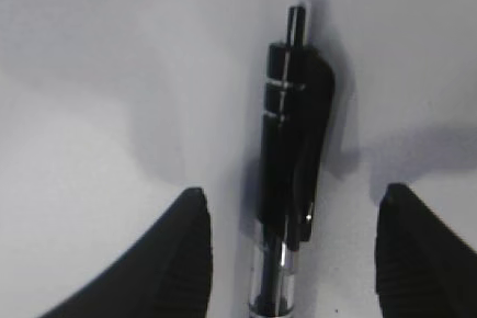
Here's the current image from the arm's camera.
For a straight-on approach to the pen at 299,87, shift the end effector 0.2 cm right and 2.5 cm up.
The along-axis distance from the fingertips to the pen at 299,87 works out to 0.7 cm.
